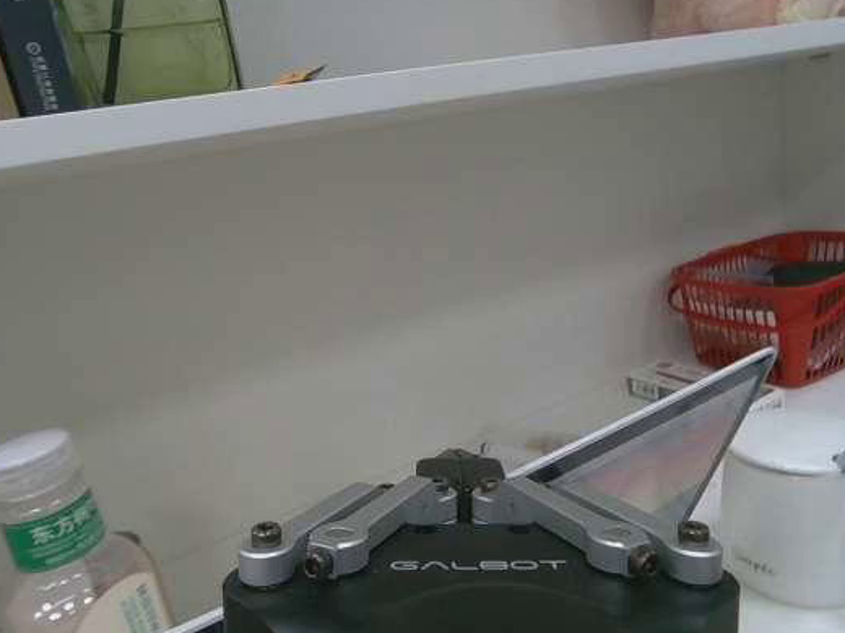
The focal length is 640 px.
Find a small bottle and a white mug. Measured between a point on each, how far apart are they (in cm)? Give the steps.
Small bottle: at (142, 13), depth: about 35.7 cm
White mug: at (803, 503), depth: about 36.5 cm
Offset in the image plane: about 46.7 cm
Depth offset = 36.5 - 35.7 = 0.8 cm
Straight-line distance = sqrt(offset in the image plane^2 + depth offset^2) = sqrt(46.7^2 + 0.8^2) = 46.7 cm
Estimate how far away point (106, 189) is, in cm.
47.1
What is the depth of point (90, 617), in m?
0.301
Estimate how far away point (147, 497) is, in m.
0.522
